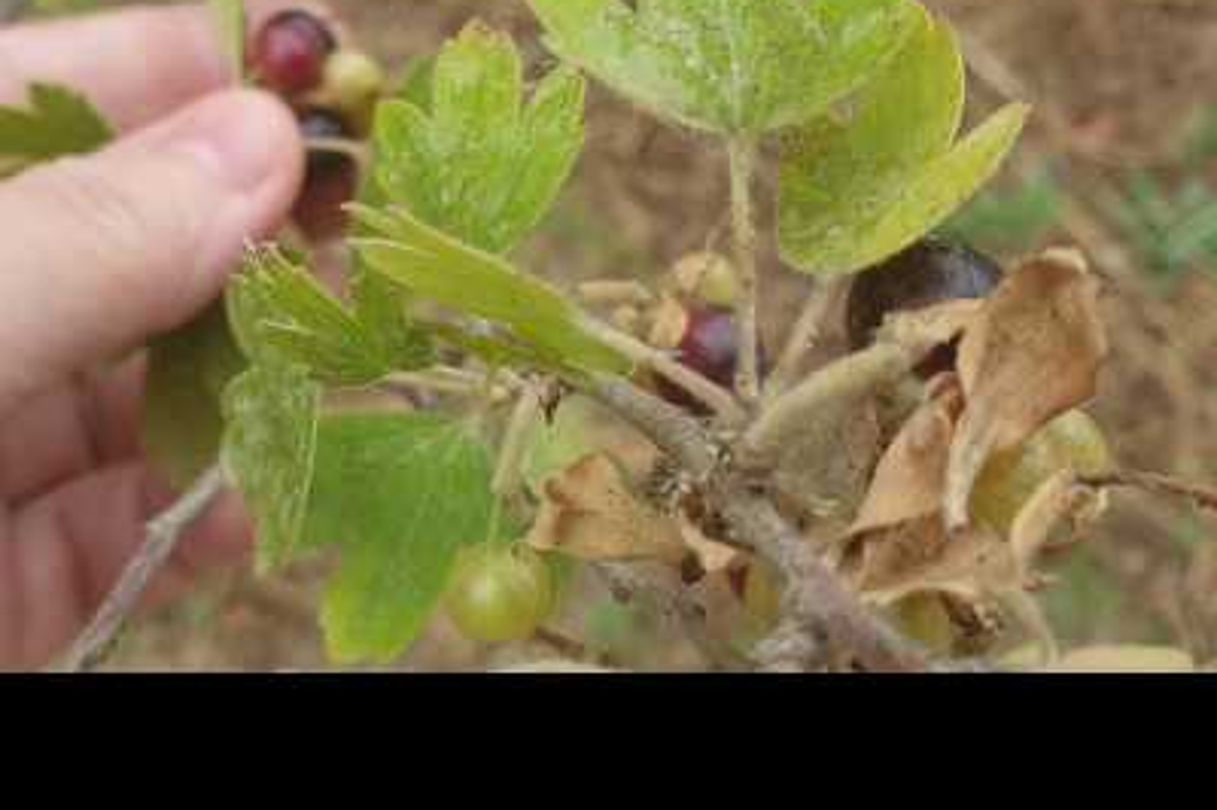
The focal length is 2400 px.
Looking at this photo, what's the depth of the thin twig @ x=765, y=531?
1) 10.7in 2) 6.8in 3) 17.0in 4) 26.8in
2)
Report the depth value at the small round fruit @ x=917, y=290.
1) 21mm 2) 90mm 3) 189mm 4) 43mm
3)
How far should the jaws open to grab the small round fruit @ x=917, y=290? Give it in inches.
0.4in
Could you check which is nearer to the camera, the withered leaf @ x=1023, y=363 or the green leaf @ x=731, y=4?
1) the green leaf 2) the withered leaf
2)
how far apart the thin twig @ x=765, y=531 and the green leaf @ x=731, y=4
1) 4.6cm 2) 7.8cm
1)
